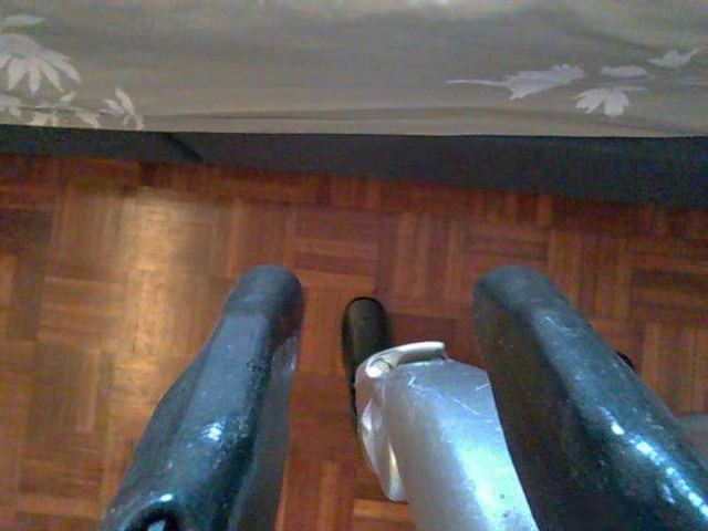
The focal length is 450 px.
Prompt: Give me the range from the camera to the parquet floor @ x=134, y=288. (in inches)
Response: about 26.4 inches

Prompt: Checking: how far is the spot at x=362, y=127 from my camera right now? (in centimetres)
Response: about 40.3 centimetres

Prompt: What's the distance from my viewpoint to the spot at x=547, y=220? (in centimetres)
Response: about 66.5 centimetres

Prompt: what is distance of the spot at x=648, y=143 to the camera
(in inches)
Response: about 16.2 inches

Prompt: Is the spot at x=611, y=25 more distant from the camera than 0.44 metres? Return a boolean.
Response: false

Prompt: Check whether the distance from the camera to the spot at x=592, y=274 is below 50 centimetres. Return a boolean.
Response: false

